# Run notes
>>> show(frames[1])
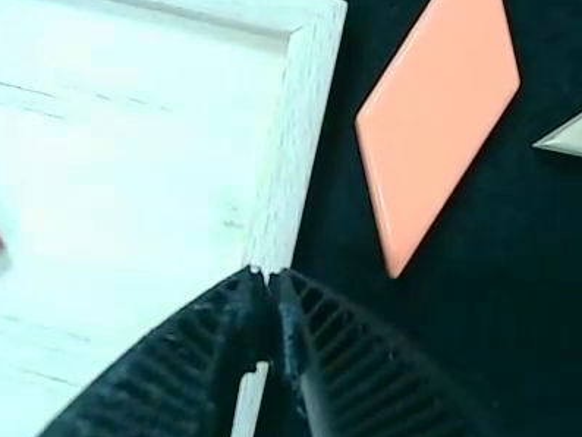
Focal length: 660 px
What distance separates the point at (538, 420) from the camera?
14.4 centimeters

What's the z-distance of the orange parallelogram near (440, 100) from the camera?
13.4 centimeters

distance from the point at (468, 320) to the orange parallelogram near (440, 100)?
4.9 centimeters

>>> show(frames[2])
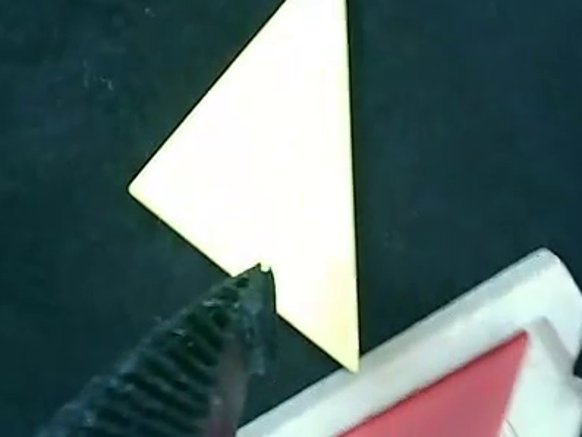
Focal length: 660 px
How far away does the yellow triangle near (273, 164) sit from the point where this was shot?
14.9 centimeters

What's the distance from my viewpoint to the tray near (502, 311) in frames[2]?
15.7 centimeters

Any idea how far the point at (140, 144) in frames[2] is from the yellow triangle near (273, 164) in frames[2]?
3.1 centimeters

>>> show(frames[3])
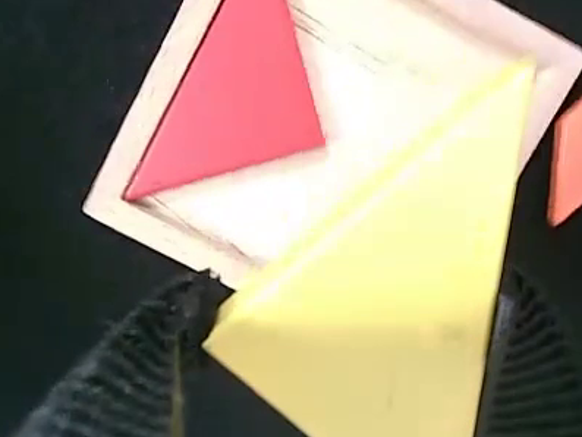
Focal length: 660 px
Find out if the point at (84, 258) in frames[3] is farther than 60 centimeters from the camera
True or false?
False

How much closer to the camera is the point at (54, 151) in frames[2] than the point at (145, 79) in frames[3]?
6.8 centimeters

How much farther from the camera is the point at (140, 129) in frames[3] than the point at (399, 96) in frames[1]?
9.0 centimeters

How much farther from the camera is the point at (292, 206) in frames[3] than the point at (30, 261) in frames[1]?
7.9 centimeters

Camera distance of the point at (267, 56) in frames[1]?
14.2 centimeters

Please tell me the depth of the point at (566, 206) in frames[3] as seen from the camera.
21.1 centimeters

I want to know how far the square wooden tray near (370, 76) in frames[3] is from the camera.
21.6 centimeters

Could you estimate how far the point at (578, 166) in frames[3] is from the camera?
20.8 centimeters

